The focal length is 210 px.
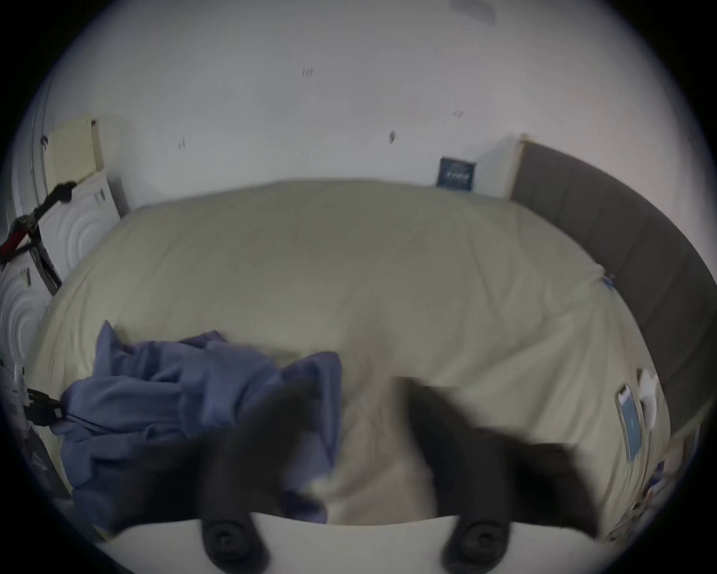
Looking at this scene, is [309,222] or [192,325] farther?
[309,222]

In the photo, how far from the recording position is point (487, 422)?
14.7cm

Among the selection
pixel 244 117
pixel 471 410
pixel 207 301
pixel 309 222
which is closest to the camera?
pixel 471 410

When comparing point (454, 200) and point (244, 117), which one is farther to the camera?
point (244, 117)

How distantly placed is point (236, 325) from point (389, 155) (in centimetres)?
82.4

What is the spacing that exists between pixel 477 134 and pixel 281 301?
0.966 m

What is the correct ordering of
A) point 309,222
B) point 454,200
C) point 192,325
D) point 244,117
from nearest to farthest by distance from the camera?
point 192,325 → point 309,222 → point 454,200 → point 244,117

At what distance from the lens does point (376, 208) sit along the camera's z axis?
1.314ft

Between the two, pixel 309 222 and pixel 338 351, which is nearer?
pixel 338 351

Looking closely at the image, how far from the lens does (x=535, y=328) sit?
0.692ft

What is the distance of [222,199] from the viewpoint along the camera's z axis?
45.7 centimetres

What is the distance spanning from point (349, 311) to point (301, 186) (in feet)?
1.342

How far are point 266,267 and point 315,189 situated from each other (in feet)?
0.960

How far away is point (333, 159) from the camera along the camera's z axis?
0.752m

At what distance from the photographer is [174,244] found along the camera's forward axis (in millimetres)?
319

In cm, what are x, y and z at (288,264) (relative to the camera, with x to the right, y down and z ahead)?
(-9.6, -3.1, 27.9)

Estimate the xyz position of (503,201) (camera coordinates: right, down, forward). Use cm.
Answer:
(41.9, -24.9, 49.0)

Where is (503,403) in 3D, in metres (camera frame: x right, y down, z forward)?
(0.142, 0.114, 0.157)

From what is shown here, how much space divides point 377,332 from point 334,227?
20.7cm

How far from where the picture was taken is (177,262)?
28.0 centimetres

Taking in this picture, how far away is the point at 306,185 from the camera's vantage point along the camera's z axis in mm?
496

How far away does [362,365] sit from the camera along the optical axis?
0.189 meters

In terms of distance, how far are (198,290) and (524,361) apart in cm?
42.0
